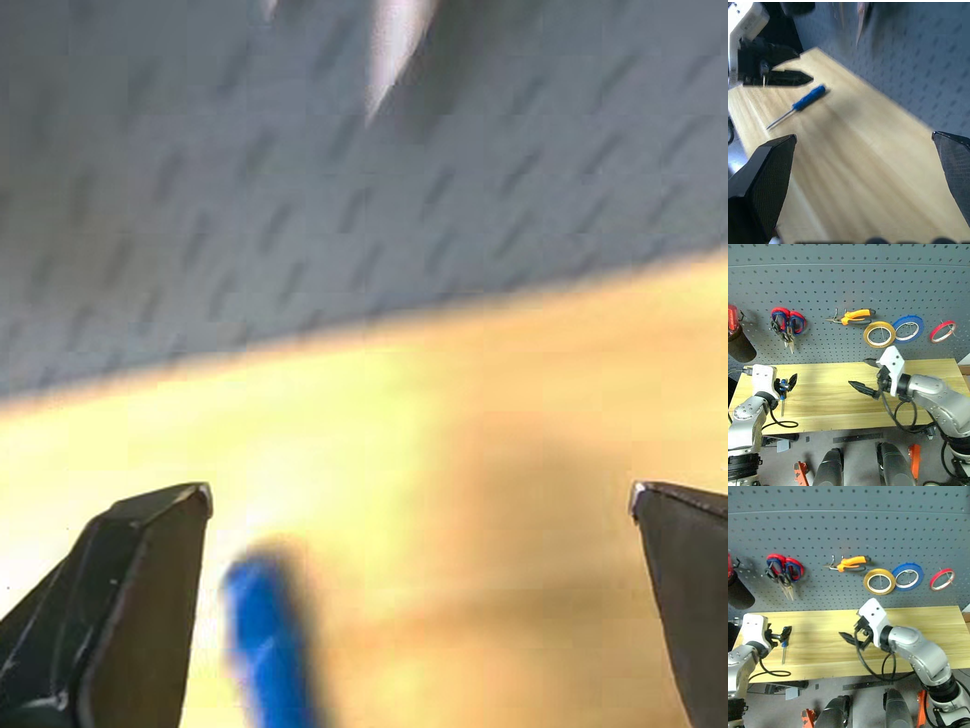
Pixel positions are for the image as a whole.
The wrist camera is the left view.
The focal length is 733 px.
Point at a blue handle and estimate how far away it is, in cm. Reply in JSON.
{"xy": [275, 673], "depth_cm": 20.0}
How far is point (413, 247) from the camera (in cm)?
23.2
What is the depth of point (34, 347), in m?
0.253
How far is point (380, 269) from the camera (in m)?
0.239
